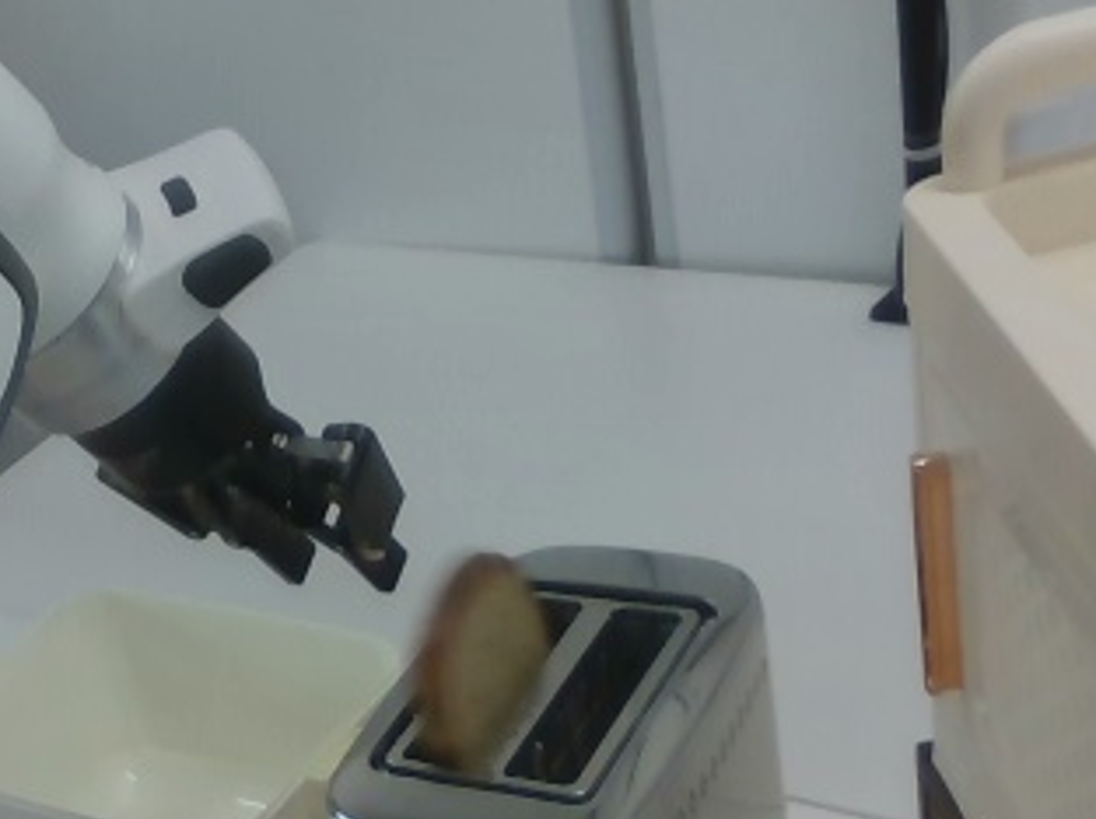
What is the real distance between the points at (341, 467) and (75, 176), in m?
0.16
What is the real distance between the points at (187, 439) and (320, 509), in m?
0.08
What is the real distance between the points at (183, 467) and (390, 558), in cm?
12.2
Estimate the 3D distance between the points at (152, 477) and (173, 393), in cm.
4.3
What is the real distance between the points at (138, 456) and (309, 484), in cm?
9.5
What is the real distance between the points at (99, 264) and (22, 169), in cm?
4.8
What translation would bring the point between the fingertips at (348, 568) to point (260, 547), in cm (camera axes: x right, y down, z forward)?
-3.9, -0.9, -0.9
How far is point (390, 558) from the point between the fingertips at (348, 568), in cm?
4.1
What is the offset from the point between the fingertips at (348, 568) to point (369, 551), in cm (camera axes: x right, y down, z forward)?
0.6, -0.6, -4.5
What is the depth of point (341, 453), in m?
0.83
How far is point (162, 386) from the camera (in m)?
0.80
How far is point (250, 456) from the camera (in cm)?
83.6
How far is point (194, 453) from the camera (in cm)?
81.3
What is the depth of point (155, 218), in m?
0.77
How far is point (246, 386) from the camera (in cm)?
82.0
